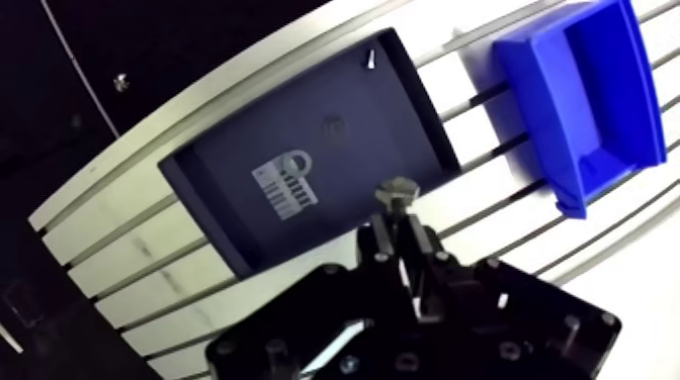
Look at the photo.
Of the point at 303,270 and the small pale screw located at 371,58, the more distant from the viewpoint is the point at 303,270.
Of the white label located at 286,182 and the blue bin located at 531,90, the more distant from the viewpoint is the white label.
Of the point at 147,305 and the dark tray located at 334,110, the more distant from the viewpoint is the point at 147,305.
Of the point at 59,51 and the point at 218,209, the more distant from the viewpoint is the point at 59,51.
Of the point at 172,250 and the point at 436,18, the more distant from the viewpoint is the point at 172,250.
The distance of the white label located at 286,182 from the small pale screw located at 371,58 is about 121 millimeters.
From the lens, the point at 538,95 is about 242 millimeters away.
